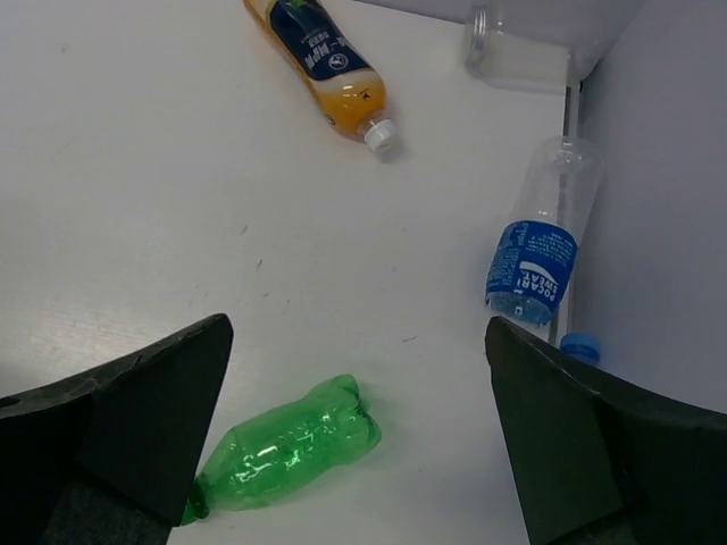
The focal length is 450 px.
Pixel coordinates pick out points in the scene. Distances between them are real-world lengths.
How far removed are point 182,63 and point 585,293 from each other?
1.529 ft

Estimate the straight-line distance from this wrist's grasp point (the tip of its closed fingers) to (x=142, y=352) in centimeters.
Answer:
6.5

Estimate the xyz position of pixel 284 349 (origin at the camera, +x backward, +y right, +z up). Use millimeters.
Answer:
(-378, -76, -68)

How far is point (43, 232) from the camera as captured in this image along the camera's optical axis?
391mm

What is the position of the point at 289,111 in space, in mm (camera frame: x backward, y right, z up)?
(-449, -85, 159)

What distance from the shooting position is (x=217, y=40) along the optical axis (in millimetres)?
468

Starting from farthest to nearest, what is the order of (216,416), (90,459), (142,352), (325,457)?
1. (216,416)
2. (325,457)
3. (142,352)
4. (90,459)

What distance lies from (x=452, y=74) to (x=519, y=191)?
0.151 metres

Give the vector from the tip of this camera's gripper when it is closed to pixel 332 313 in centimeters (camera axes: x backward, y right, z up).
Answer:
(-24.1, -3.0, -2.0)

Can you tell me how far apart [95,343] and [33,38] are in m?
0.330

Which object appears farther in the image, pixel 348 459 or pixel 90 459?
pixel 348 459

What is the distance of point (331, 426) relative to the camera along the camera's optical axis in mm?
323

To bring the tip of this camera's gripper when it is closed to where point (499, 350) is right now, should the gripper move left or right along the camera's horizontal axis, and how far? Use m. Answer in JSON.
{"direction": "right", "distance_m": 0.043}

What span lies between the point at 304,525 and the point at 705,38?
0.483m

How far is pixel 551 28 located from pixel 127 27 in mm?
452

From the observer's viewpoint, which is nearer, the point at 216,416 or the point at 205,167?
the point at 216,416

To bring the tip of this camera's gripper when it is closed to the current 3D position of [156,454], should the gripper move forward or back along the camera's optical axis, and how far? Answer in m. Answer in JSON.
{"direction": "back", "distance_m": 0.048}

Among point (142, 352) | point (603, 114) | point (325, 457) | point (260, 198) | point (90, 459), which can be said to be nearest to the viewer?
point (90, 459)

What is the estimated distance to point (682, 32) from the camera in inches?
14.48

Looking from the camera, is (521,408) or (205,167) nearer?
(521,408)

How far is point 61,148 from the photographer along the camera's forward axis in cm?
41.6

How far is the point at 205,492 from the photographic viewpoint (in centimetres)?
32.3

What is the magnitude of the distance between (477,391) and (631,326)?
132mm

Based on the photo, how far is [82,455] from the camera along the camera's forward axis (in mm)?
76

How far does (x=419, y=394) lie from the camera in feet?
1.231

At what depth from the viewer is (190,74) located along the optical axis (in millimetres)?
452

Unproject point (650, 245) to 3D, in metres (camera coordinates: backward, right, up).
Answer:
(-0.345, 0.216, 0.018)
